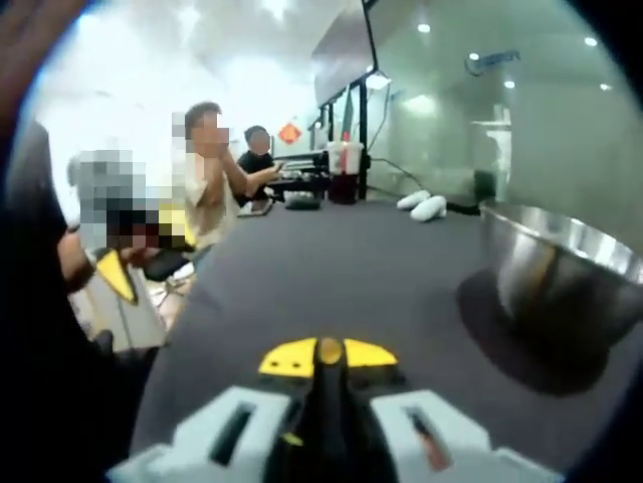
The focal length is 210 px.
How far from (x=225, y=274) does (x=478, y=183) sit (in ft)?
2.480

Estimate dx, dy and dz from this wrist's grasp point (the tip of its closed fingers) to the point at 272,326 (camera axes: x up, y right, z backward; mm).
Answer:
(-6, -56, -19)

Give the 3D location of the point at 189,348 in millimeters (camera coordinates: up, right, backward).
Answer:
(-74, -102, -112)

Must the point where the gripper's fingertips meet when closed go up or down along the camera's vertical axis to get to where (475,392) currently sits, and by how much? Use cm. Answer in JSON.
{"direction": "down", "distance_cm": 3.2}

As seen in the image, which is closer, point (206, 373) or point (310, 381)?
point (310, 381)

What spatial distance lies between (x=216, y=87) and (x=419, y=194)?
11.371 ft

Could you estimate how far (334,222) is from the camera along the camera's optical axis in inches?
16.60

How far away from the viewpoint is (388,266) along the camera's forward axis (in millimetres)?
241

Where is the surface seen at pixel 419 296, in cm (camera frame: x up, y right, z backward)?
(-4.8, 8.1, -18.1)

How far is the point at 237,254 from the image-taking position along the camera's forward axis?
27.1 cm

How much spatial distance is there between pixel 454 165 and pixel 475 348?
2.518ft

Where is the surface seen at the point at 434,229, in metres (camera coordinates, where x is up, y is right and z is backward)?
(0.030, 0.205, -0.386)

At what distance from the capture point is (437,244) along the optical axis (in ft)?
1.011

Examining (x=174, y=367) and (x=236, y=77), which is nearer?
(x=174, y=367)

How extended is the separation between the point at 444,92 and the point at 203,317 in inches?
38.51

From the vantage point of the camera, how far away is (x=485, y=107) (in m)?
0.436

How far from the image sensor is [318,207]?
0.554 m

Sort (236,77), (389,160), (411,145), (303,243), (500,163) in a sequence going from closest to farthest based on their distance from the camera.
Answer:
1. (303,243)
2. (500,163)
3. (411,145)
4. (389,160)
5. (236,77)

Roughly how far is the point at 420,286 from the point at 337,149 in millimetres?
477

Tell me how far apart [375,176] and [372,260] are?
3.952 ft

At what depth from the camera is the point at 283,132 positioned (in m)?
2.979

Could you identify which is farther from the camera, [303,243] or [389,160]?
[389,160]

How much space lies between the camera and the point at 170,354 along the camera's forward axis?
102mm

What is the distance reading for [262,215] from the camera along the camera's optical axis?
0.489 metres

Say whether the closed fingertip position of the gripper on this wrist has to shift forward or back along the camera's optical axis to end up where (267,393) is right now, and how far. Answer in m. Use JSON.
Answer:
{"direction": "back", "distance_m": 0.074}

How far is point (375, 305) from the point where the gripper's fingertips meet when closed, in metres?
0.051

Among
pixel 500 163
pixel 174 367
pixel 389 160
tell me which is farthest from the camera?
pixel 389 160
